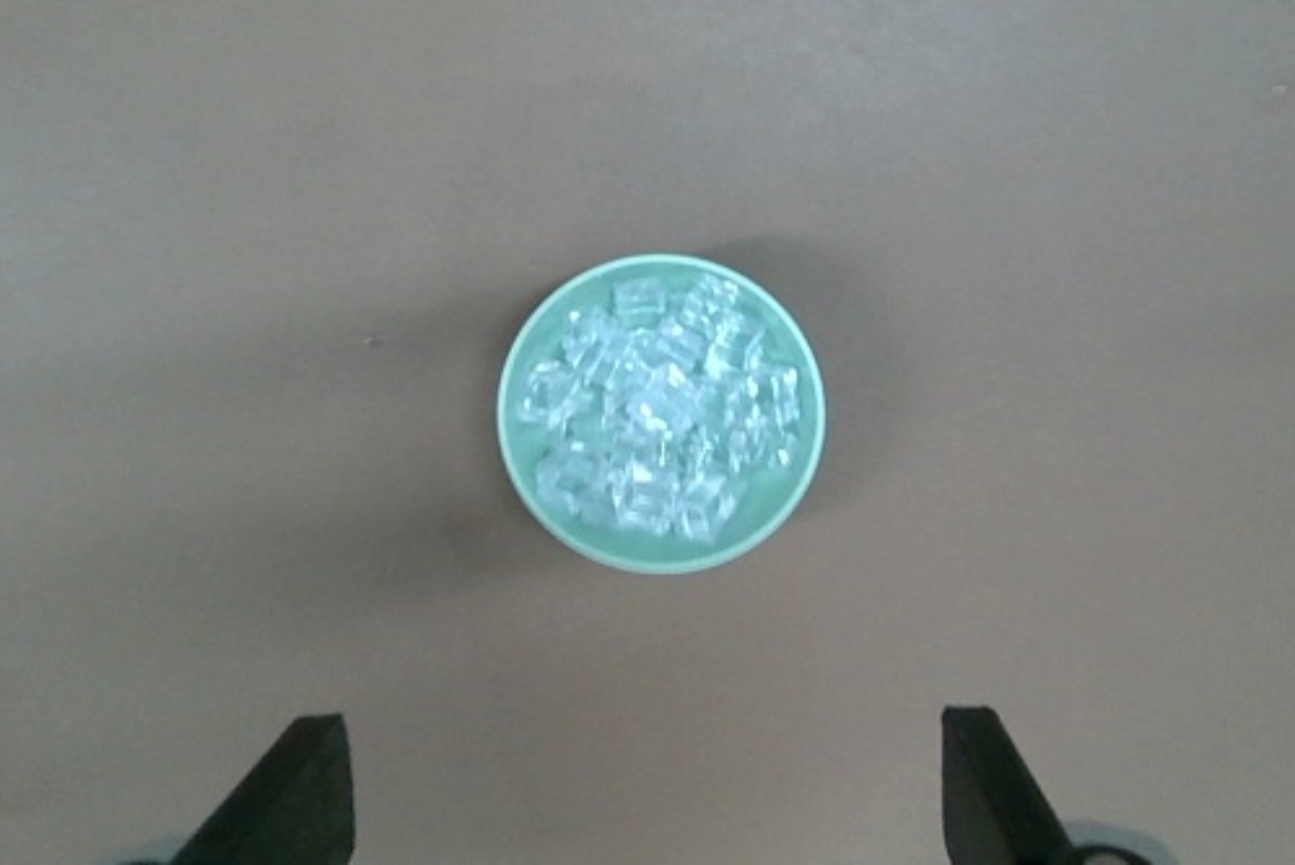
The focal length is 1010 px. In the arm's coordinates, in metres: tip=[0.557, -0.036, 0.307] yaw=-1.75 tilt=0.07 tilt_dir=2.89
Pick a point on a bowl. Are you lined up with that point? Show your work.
Bowl: at (520, 416)
Spot straight below the gripper: (685, 388)
Offset right in the picture ≈ -0.070 m
Offset up in the picture ≈ -0.011 m
Picture right, in the arm's axes = (cos(yaw), sin(yaw)) = (cos(-1.75), sin(-1.75)) = (-0.178, -0.984)
Picture up, in the arm's axes = (-sin(yaw), cos(yaw)) = (0.984, -0.178)
Move = offset right × picture right + offset up × picture up = -0.070 × (-0.178, -0.984) + (-0.011) × (0.984, -0.178) = (0.002, 0.071) m
Goal = tip + move = (0.557, -0.036) + (0.002, 0.071) = (0.559, 0.035) m
Length of the move = √(0.002² + 0.071²) = 0.071 m
Lined up (within 0.02 m)? 0.071 ≥ 0.02, so no
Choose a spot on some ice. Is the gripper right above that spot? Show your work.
Ice: at (660, 416)
Spot straight below the gripper: (685, 388)
Offset right in the picture ≈ -0.011 m
Offset up in the picture ≈ -0.012 m
Picture right, in the arm's axes = (cos(yaw), sin(yaw)) = (cos(-1.75), sin(-1.75)) = (-0.178, -0.984)
Picture up, in the arm's axes = (-sin(yaw), cos(yaw)) = (0.984, -0.178)
Move = offset right × picture right + offset up × picture up = -0.011 × (-0.178, -0.984) + (-0.012) × (0.984, -0.178) = (-0.010, 0.013) m
Goal = tip + move = (0.557, -0.036) + (-0.010, 0.013) = (0.547, -0.023) m
Length of the move = √((-0.010)² + 0.013²) = 0.016 m
Lined up (within 0.02 m)? 0.016 < 0.02, so yes
